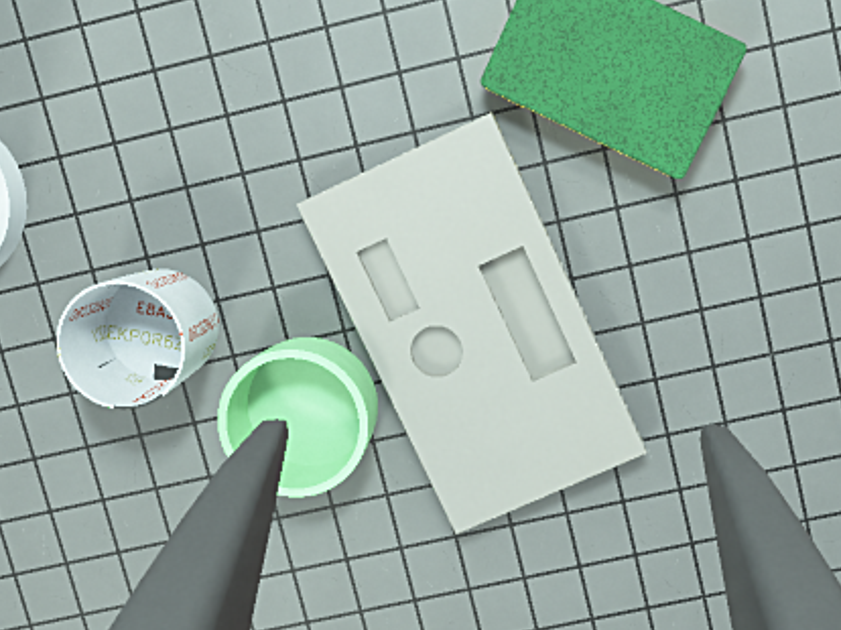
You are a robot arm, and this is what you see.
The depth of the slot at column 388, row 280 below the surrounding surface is 5 millimetres.
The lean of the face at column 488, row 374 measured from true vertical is 90°.
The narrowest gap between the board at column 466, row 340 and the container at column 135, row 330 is 66 millimetres.
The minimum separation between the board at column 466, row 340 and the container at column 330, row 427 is 7 millimetres.
